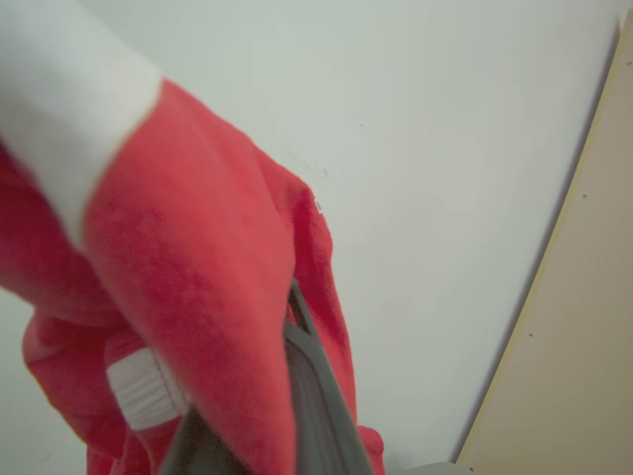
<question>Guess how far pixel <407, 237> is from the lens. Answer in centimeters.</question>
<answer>59.4 centimeters</answer>
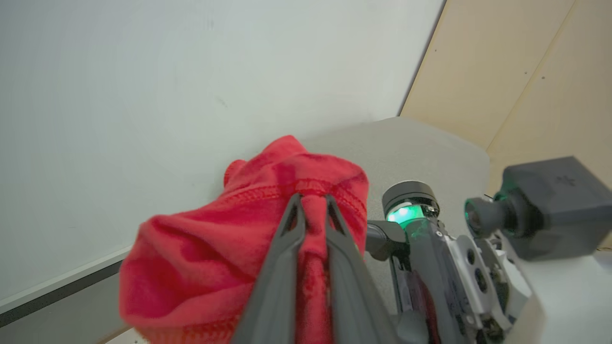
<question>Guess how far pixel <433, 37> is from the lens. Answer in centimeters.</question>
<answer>119.0 centimeters</answer>
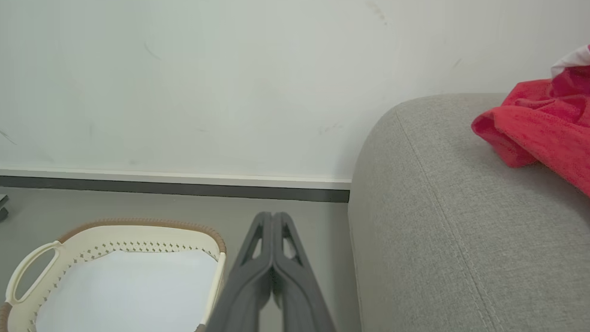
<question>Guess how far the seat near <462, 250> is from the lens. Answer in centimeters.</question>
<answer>23.1 centimeters</answer>
